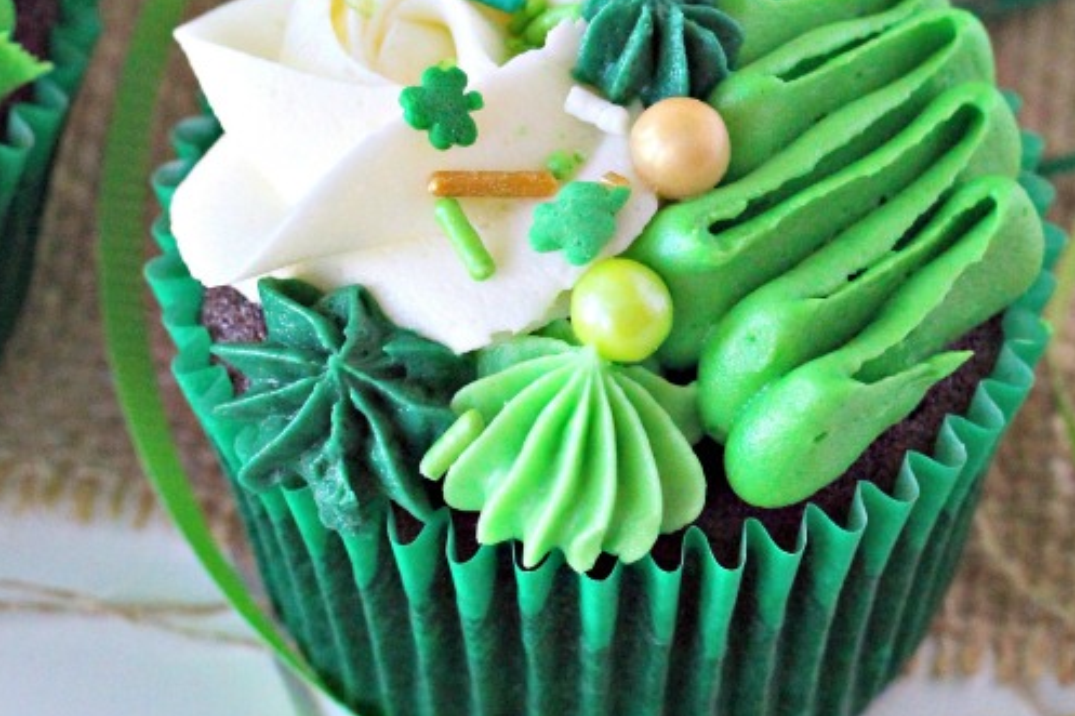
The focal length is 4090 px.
Let me check the distance from the dark green pleated cupcake wrapper at (611, 628) to the white buttercream swirl at (353, 130).
Approx. 4.2 centimetres.
